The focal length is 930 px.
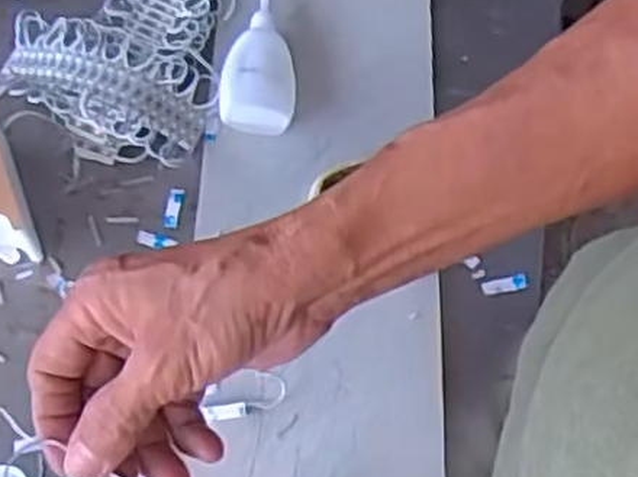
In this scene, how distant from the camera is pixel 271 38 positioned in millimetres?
561

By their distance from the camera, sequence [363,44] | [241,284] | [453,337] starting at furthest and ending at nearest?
[363,44] → [453,337] → [241,284]

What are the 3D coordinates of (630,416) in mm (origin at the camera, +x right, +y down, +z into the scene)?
(88, 50, 265)

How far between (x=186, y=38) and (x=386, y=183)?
0.876 feet

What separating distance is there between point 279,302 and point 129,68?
0.249 meters

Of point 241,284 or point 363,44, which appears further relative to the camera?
point 363,44

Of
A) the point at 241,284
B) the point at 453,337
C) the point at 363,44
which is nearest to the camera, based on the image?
the point at 241,284

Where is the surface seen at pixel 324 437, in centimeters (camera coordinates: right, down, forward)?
(0.3, 10.2, 47.9)

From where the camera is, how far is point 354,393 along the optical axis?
0.489 m

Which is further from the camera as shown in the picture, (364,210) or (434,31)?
(434,31)

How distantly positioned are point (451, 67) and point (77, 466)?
35.2 centimetres

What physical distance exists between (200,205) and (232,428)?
138 millimetres

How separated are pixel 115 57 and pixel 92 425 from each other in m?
0.263

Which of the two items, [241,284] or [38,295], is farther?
[38,295]

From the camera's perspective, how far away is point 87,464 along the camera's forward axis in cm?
36.7

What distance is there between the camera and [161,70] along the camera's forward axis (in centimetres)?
55.1

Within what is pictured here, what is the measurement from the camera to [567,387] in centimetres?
29.3

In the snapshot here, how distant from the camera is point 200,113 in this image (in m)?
0.556

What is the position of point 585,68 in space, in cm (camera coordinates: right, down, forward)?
(10.1, -6.4, 35.4)

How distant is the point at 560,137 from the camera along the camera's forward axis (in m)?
0.357

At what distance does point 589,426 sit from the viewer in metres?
0.276

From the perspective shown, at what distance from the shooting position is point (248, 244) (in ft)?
1.161

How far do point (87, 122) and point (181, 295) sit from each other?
22.5 cm
